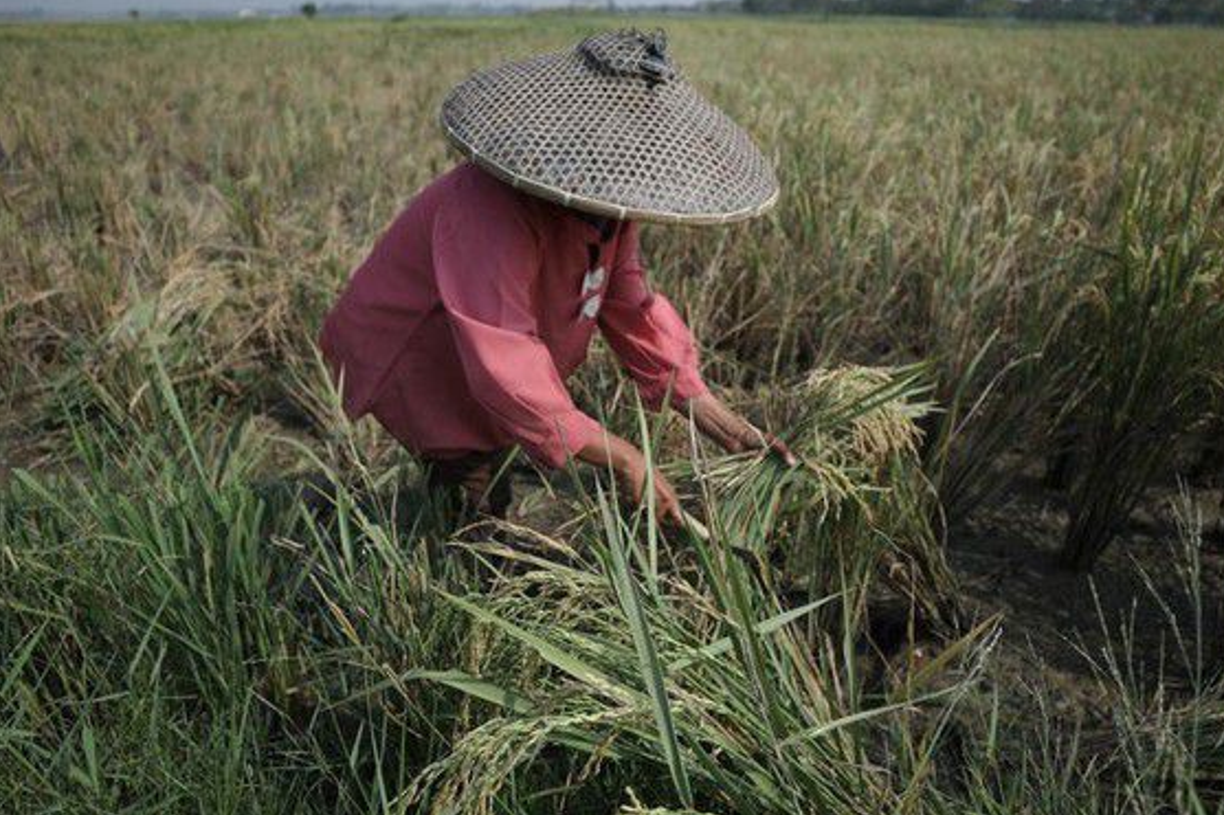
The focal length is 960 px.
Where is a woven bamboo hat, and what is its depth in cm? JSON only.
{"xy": [609, 132], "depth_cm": 129.3}
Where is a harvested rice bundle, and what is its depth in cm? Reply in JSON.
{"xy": [840, 488], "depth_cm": 147.1}
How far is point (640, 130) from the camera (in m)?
1.314
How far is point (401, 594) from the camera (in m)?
1.309
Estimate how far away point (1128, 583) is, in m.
1.865
